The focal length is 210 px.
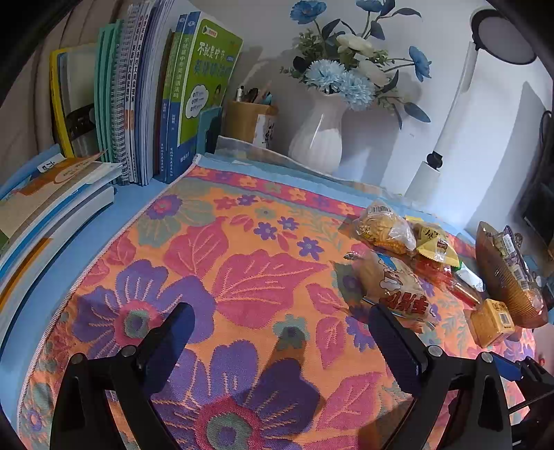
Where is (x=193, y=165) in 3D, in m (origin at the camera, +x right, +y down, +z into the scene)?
(-0.130, -0.122, 0.294)

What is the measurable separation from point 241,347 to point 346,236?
0.185 meters

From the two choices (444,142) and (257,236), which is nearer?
(257,236)

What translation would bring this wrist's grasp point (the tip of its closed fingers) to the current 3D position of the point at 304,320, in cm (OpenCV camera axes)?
(2.1, 2.4, 2.7)

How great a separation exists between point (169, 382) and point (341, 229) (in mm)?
247

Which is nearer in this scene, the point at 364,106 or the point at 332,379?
the point at 332,379

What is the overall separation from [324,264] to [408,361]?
0.487ft

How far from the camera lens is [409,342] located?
71mm

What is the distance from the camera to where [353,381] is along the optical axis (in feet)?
0.405

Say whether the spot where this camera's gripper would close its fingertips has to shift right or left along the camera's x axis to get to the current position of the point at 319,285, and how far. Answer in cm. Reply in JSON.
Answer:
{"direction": "right", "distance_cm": 3.8}

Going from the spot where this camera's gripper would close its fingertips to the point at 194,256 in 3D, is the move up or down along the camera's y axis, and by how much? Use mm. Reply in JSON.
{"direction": "up", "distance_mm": 24}

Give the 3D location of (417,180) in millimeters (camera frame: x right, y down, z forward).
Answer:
(275, -126, 340)

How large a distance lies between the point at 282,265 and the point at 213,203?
0.117 metres

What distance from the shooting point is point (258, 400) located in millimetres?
105

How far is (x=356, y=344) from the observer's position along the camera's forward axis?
0.149 metres

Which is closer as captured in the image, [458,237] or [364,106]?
[364,106]

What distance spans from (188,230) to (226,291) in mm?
82

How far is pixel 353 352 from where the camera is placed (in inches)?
5.61

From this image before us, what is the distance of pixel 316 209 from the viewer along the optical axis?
0.943 ft

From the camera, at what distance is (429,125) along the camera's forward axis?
0.312 meters

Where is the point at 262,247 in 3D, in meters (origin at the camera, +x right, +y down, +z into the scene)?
(-0.015, 0.003, 0.208)

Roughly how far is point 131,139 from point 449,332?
0.472 meters

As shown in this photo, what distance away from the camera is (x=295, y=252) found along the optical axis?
8.36 inches

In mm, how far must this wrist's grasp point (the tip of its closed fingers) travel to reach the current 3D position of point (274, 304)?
35

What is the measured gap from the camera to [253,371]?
0.120 metres

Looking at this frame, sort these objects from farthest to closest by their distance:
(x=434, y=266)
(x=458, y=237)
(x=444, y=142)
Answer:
(x=458, y=237), (x=444, y=142), (x=434, y=266)

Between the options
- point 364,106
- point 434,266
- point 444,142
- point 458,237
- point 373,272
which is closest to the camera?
point 373,272
